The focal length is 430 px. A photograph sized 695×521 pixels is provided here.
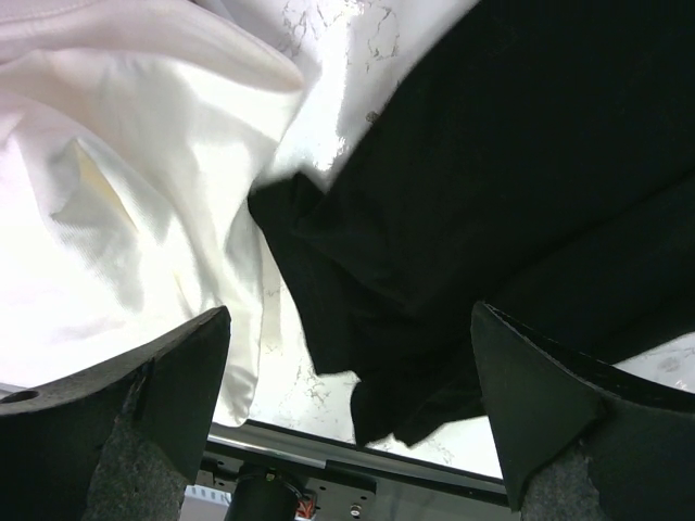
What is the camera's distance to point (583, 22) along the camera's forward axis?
0.571ft

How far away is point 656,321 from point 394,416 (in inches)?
7.08

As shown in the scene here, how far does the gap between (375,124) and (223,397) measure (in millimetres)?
179

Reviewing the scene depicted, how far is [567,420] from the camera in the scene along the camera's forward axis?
8.3cm

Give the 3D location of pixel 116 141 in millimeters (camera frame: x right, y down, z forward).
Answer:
(-89, -46, 159)

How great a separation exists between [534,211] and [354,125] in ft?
0.342

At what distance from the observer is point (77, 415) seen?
0.225ft

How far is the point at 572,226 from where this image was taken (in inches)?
8.91

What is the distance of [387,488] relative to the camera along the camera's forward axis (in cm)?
40.2

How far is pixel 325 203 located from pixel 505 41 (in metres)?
0.116

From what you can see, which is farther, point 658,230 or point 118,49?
point 658,230

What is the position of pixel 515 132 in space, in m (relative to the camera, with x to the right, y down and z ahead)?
(0.078, -0.062, 0.204)

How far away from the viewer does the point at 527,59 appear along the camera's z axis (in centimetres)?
18.5

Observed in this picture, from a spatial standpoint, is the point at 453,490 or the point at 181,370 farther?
the point at 453,490

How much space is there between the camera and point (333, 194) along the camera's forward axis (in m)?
0.235

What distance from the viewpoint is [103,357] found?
0.782 feet

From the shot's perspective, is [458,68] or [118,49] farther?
[458,68]

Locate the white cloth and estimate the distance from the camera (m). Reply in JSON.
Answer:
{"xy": [119, 217], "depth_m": 0.163}

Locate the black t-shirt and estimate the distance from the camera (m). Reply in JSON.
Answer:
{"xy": [510, 195], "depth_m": 0.220}
